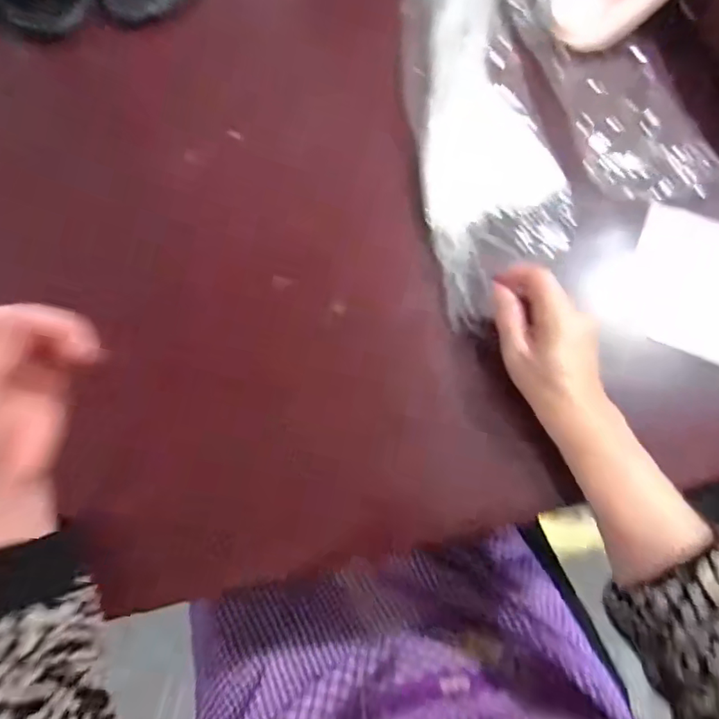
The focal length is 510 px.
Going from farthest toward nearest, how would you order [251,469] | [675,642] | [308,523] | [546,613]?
1. [251,469]
2. [308,523]
3. [546,613]
4. [675,642]

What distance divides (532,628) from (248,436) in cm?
39.6

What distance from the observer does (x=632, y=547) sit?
13.81 inches

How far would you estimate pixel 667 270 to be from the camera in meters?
0.49

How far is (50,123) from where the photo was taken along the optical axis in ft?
1.98

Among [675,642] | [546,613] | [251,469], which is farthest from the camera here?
[251,469]

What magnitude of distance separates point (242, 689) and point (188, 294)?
1.600 ft

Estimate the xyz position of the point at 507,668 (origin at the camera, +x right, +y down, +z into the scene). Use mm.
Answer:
(135, 275, 496)

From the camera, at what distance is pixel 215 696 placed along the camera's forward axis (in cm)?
53.4

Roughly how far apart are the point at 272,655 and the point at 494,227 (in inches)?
18.19

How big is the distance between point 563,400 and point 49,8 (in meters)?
0.67

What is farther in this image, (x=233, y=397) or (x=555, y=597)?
(x=233, y=397)

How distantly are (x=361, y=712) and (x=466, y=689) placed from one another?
0.09 m

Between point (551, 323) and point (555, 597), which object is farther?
point (555, 597)

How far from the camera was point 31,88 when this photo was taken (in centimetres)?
57.1

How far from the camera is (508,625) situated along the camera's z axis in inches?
20.63

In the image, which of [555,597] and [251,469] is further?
[251,469]

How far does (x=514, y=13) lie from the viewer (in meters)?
0.53

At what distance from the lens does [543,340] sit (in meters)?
0.36

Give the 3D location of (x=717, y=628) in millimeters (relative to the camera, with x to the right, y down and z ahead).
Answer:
(214, 157, 321)

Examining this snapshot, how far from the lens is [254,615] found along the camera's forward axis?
561 mm

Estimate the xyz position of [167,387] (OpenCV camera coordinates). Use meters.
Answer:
(-0.277, 0.034, 0.750)

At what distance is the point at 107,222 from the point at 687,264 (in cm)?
70.6
